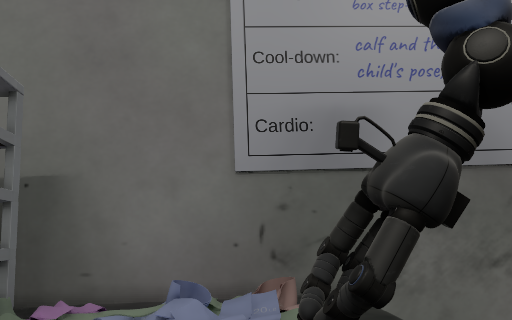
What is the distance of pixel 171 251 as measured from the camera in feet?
3.294

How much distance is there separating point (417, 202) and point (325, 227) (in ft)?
2.284

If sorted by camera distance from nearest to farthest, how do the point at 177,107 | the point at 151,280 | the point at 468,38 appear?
the point at 468,38, the point at 151,280, the point at 177,107

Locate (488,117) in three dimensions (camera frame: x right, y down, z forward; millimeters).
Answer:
(564, -103, 1098)

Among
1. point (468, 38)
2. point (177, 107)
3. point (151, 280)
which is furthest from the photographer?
point (177, 107)

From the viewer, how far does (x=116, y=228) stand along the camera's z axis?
3.295 ft

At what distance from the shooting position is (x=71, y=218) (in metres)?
1.001

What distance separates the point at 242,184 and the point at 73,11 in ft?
1.892

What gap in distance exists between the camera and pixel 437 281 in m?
1.033

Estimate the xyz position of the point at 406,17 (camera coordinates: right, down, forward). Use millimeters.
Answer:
(374, -354, 1127)

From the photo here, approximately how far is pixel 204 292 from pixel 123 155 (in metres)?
0.423

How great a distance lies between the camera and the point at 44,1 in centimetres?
107.8

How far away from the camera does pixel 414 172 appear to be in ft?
1.175

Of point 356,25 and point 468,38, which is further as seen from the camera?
point 356,25

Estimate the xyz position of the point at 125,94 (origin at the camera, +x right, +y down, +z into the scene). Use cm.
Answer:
(-30.4, -15.2, 105.5)

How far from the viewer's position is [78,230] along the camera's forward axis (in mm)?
998

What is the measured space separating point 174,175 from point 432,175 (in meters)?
0.753

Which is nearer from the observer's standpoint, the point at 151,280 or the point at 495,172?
the point at 151,280

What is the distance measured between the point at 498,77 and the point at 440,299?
0.788m

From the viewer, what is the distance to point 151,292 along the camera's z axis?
3.239 feet

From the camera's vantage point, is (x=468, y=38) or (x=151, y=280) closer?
(x=468, y=38)

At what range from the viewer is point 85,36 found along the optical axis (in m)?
1.071

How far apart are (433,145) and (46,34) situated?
3.222 ft
